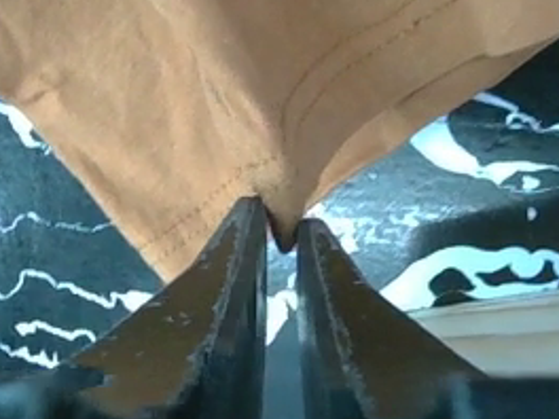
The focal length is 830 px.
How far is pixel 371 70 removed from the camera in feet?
0.52

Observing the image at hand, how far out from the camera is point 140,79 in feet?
0.63

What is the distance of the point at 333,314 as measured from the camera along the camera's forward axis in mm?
103

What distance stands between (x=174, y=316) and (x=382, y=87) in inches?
2.96

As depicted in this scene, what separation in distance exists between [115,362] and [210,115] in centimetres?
11.3

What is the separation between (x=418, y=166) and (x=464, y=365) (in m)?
0.11

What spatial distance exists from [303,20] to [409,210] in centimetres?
5.7

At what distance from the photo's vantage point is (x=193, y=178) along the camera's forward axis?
199 mm

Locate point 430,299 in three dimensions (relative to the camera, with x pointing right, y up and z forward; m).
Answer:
(0.036, -0.021, 0.199)

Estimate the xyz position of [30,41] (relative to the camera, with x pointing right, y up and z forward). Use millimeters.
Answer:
(-58, 39, 190)

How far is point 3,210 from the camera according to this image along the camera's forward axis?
0.22m

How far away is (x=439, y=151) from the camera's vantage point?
0.601ft

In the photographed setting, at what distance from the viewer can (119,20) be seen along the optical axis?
18.8cm

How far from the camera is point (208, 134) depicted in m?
0.19

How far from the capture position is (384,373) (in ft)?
0.25

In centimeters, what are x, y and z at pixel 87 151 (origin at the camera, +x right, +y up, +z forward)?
(-4.7, 1.4, 20.3)

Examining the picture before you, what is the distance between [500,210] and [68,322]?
0.12m
